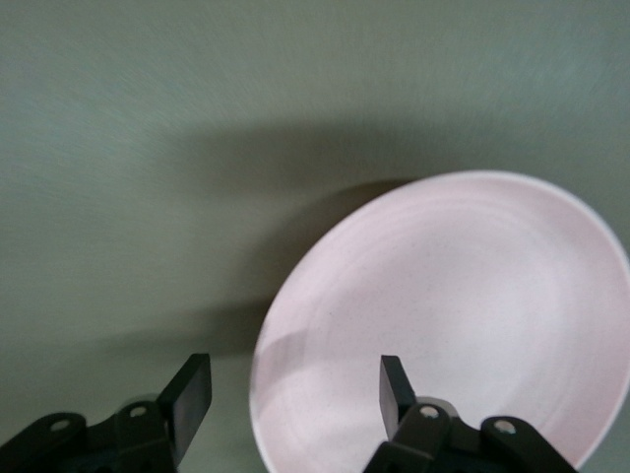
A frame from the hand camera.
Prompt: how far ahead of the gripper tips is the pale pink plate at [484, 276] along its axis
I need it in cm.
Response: 4 cm

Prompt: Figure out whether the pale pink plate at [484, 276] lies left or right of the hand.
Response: Right

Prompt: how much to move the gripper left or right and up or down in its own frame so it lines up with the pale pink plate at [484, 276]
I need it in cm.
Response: Right 10 cm, up 4 cm

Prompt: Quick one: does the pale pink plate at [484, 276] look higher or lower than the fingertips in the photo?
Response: Higher

